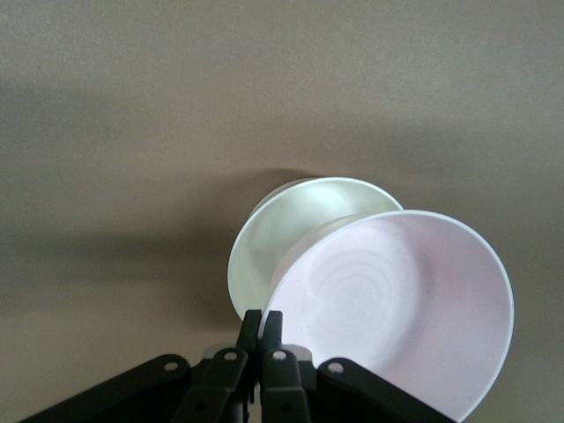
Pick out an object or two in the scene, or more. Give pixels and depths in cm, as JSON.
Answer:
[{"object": "white bowl", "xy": [269, 251], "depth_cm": 22.5}]

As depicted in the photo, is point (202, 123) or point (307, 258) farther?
point (202, 123)

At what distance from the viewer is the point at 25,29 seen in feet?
0.582

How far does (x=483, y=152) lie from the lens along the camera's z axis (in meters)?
0.244

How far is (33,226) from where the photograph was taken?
20.8 cm

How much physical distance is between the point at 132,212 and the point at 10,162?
71 mm

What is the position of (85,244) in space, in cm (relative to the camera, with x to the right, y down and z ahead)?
(-12.7, 1.9, 21.7)

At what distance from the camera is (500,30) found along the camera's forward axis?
0.220 metres

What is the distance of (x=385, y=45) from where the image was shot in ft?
0.690

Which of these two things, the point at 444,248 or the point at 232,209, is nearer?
the point at 444,248

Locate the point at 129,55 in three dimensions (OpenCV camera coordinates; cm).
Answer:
(-8.6, -8.9, 18.9)

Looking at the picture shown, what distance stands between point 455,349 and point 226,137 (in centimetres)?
17.6

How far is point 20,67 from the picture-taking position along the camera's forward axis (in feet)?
0.597

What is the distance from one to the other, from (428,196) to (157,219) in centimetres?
18.9

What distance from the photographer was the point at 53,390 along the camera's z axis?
0.243 metres

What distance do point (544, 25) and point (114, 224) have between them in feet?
1.011

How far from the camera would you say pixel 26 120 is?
0.190 m

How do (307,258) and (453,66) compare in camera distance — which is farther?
(453,66)
